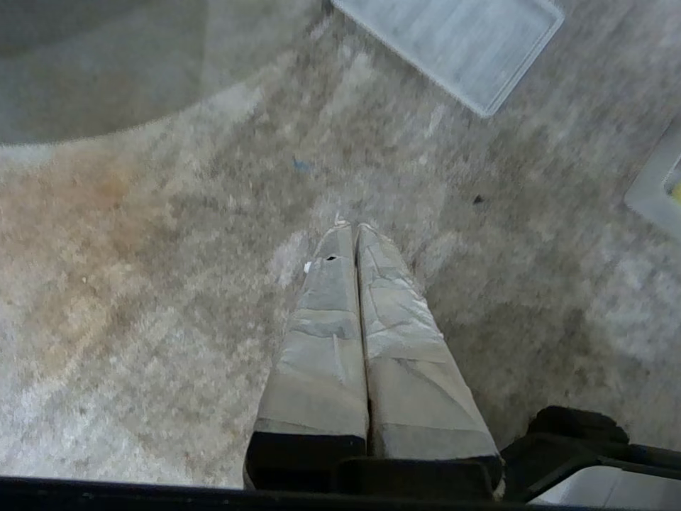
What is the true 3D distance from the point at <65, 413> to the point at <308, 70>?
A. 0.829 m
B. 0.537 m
B. 0.537 m
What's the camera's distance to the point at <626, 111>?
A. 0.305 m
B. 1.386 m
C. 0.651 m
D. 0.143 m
C. 0.651 m
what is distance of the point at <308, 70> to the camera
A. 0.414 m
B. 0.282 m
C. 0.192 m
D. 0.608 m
D. 0.608 m
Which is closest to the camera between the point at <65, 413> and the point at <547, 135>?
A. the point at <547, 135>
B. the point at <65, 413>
B. the point at <65, 413>
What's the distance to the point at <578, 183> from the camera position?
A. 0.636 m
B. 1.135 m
A. 0.636 m
